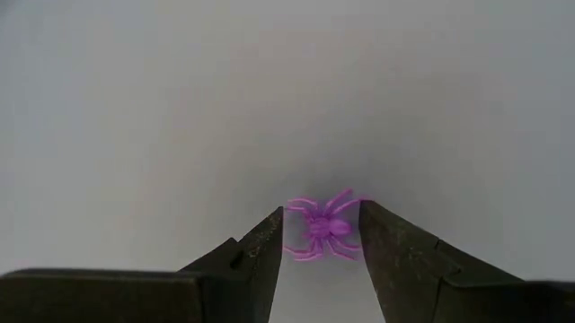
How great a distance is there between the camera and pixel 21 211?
126 millimetres

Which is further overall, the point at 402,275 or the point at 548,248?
the point at 548,248

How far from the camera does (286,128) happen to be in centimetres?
10.7

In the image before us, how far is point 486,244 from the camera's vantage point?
0.100 m

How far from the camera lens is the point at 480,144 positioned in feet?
0.323

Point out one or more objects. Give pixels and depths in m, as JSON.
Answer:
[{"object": "tiny purple spider", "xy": [322, 231], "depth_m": 0.106}]

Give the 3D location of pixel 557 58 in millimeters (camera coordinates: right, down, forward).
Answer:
(87, -34, 94)

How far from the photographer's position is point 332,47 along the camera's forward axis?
0.104m

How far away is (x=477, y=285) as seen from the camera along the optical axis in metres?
0.049

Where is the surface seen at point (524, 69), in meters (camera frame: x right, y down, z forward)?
(0.078, -0.032, 0.095)

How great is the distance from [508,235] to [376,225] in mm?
50

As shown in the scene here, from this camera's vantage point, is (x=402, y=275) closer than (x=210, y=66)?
Yes

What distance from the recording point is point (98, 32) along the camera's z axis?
4.58 inches

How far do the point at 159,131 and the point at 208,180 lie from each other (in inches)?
1.11

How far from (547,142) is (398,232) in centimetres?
6.4

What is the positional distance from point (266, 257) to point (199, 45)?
0.278 feet

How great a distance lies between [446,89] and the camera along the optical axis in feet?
0.325
